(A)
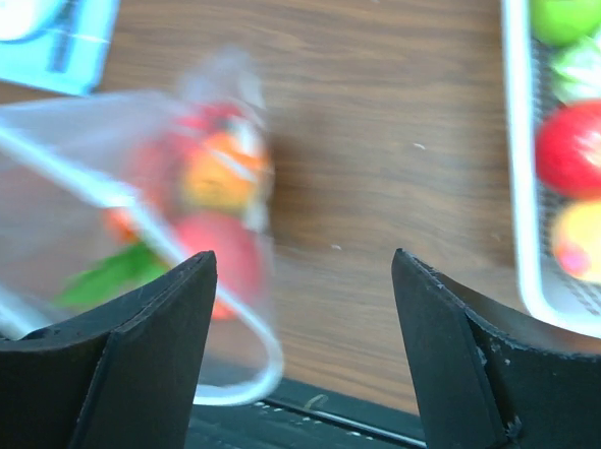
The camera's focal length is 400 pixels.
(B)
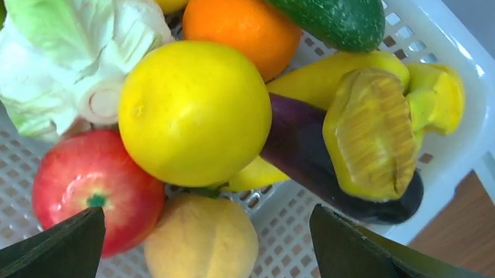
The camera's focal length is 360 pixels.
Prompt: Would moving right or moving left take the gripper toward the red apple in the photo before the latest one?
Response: Right

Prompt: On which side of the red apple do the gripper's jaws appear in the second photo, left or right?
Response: Right

